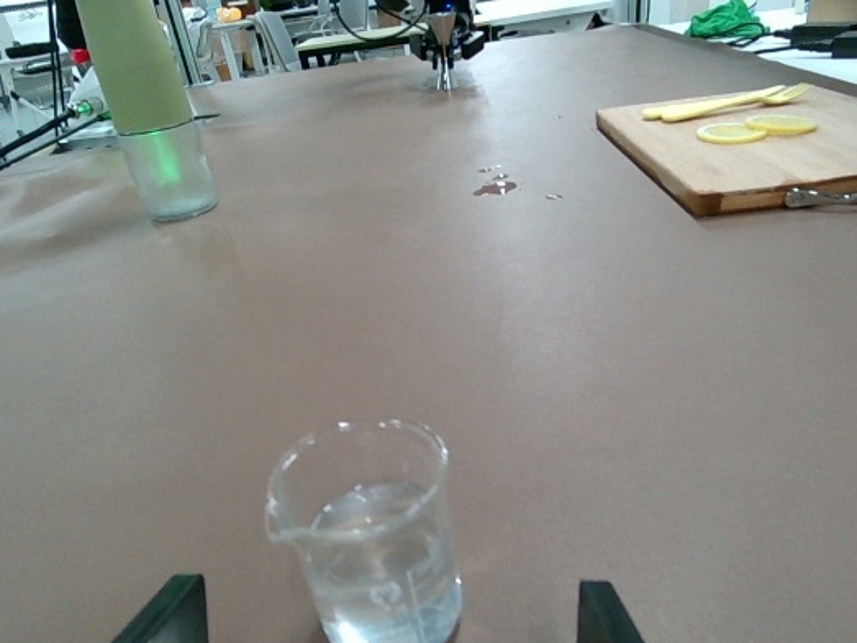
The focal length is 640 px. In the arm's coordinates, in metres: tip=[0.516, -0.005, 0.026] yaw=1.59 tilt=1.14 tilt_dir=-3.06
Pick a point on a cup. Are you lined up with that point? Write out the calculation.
Cup: pixel (366, 543)
Spot straight below the gripper: (398, 592)
Error right in the picture ≈ -0.005 m
Error up in the picture ≈ 0.002 m
Picture right, in the arm's axes = (cos(yaw), sin(yaw)) = (cos(1.59), sin(1.59)) = (-0.019, 1.000)
Picture up, in the arm's axes = (-sin(yaw), cos(yaw)) = (-1.000, -0.019)
Move = error right * picture right + error up * picture up = -0.005 * (-0.019, 1.000) + 0.002 * (-1.000, -0.019) = (-0.002, -0.005) m
New position = tip + move = (0.516, -0.005) + (-0.002, -0.005) = (0.514, -0.010) m
Distance to move = sqrt((-0.002)^2 + (-0.005)^2) = 0.005 m
Lined up (within 0.02 m)? 0.005 < 0.02, so yes
